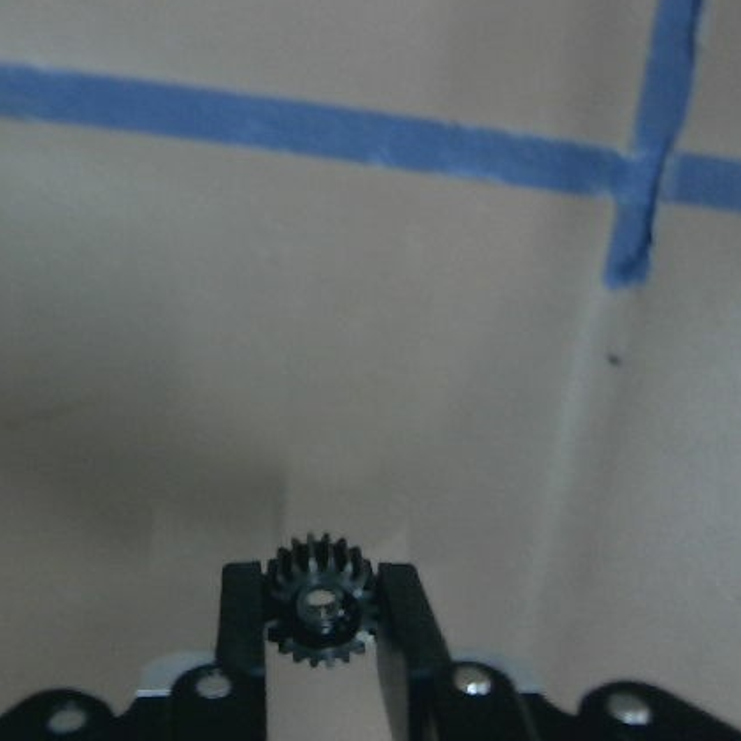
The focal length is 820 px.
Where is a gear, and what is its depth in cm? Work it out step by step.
Position in the image: (318, 581)
Opposite edges: (270, 599), (373, 599)
Size in pixels = 373 - 270 = 103 px
Real size ~ 1.8 cm
Depth = focal length * real size / size in pixels = 820 * 1.8 / 103 = 14.3 cm
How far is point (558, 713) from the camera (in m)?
0.104
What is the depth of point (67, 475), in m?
0.174
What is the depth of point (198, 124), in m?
0.160
